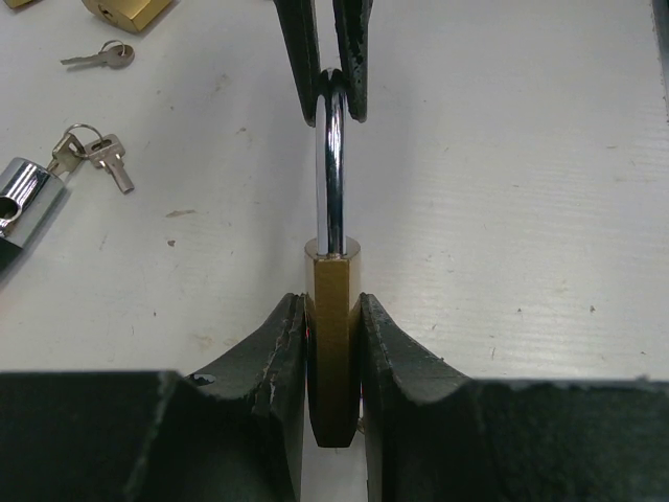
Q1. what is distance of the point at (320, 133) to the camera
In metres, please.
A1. 0.116 metres.

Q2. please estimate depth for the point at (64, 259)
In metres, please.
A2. 0.203 metres.

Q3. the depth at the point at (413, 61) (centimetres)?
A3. 22.8 centimetres.

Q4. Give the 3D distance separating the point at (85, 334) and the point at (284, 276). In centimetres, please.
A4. 9.6 centimetres.

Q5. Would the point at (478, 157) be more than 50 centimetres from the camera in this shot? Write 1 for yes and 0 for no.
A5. 0

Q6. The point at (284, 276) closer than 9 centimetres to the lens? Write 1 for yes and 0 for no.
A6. 0

